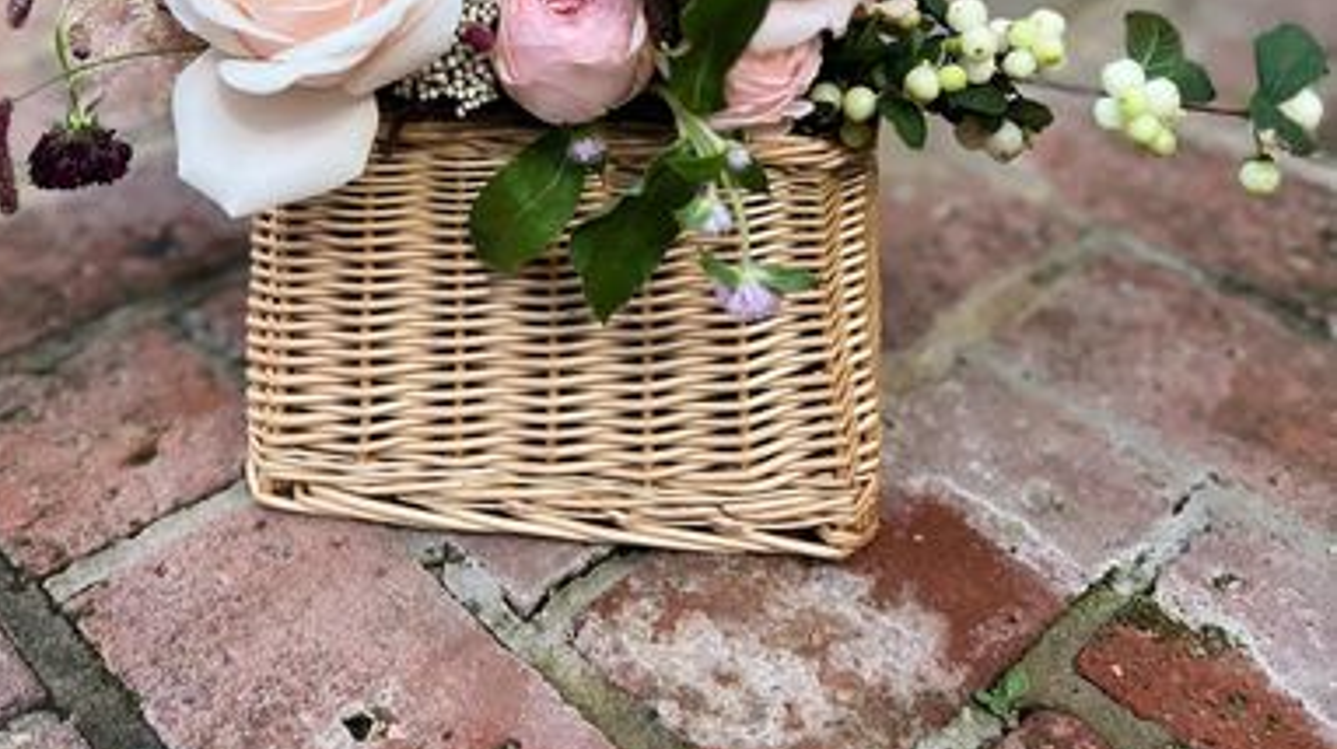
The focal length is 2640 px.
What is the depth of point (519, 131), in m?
0.676
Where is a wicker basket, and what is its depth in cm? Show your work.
Pixel: (551, 376)
Opposite edges: (250, 341), (873, 390)
Size in pixels = sqrt((873 - 250)^2 + (390 - 341)^2) = 625 px
True size: about 16.8 cm
Distance from the camera = focal length * true size / size in pixels = 2640 * 16.8 / 625 = 71.0 cm
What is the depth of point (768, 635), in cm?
70.1
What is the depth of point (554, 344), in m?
0.704
